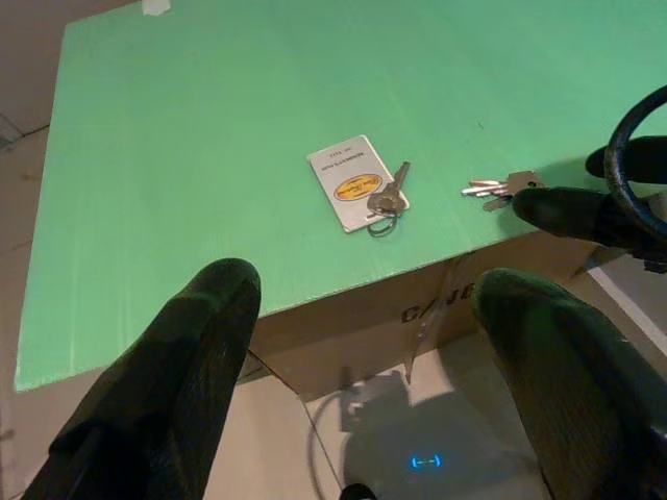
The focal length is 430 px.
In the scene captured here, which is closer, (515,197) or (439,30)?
(515,197)

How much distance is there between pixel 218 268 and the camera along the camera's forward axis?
0.096 metres

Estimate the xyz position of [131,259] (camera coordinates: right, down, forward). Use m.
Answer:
(-0.157, 0.003, 0.317)

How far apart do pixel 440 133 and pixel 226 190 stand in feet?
0.573

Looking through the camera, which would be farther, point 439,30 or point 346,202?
point 439,30

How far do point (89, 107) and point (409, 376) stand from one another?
0.615 meters

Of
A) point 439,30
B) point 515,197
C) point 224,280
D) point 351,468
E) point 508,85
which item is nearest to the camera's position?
point 224,280

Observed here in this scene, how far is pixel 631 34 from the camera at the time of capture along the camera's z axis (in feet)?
1.143

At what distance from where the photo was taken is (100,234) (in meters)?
0.333

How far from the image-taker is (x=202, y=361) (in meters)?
0.068

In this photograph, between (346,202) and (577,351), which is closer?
(577,351)

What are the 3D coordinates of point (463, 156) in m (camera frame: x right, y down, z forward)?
(0.094, -0.075, 0.314)

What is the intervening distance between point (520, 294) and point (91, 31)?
58.7 centimetres

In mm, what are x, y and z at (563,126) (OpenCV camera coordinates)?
(172, -99, 316)

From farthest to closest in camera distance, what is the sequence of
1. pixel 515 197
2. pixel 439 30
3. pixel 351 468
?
pixel 351 468, pixel 439 30, pixel 515 197

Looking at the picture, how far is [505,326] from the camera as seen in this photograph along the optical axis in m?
0.089

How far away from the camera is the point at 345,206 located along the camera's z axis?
30.5 cm

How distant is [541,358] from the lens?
76mm

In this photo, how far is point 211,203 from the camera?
0.329 metres

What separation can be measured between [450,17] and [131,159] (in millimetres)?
323

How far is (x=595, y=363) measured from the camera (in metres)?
0.064

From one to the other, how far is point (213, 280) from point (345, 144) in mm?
266

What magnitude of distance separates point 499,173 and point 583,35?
16.8 cm
